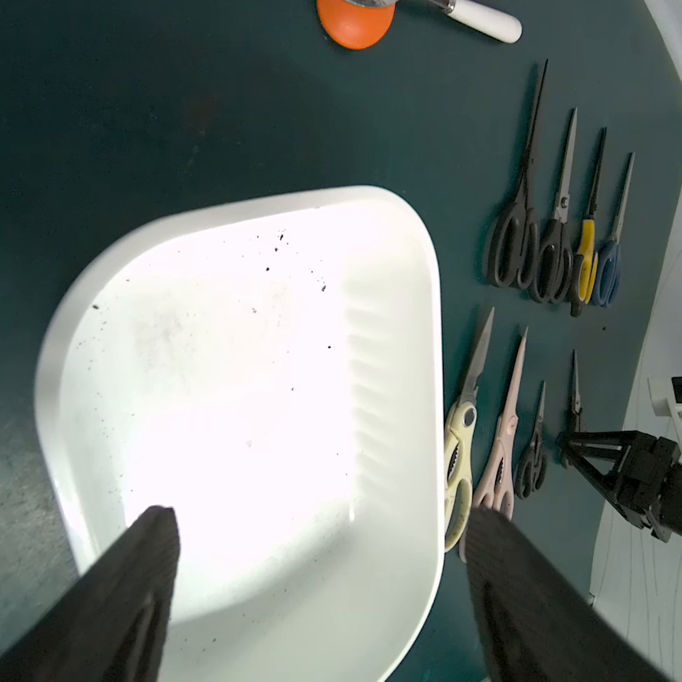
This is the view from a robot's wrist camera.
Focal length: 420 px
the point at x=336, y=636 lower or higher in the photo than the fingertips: Lower.
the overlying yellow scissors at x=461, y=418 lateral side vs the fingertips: Right.
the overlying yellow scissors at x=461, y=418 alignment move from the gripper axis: Right 11 cm, down 14 cm.
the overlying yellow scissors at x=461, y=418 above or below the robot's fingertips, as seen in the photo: Above.
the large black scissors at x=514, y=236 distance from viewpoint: 33 cm.
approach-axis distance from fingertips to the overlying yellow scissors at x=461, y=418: 19 cm.
